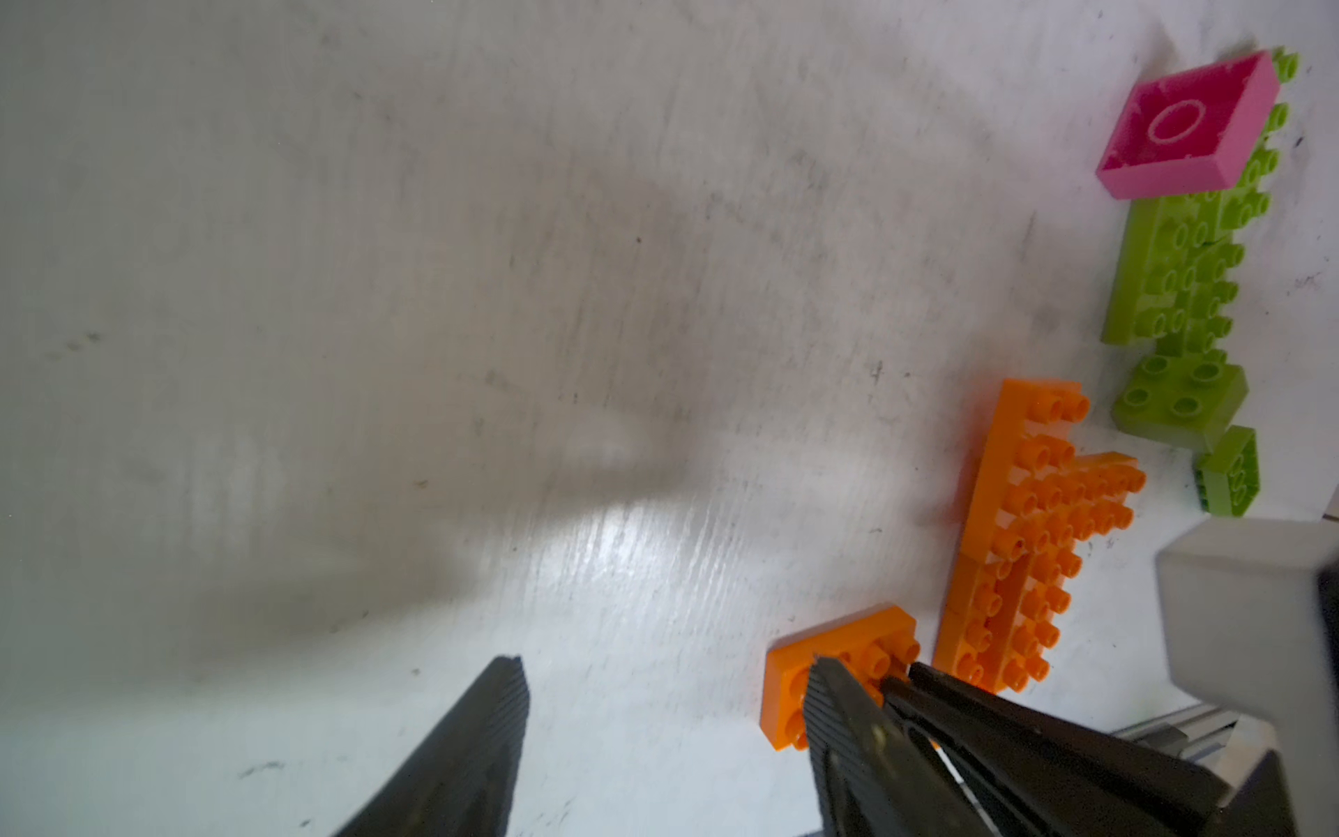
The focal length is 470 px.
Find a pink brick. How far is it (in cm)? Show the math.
Location: (1192, 117)
Endpoints: (1174, 75), (1205, 191)
Apparent size = √((1205 − 1174)² + (191 − 75)²) = 120 px
Real size ≈ 3.9 cm
Distance from the camera = focal length × real size ÷ apparent size = 470 × 3.9 ÷ 120 = 15.3 cm
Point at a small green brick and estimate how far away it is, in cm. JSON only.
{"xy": [1183, 396], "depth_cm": 19.9}
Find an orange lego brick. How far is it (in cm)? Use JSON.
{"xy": [872, 643], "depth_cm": 16.7}
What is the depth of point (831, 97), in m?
0.118
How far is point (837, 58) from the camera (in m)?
0.116
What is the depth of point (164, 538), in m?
0.085
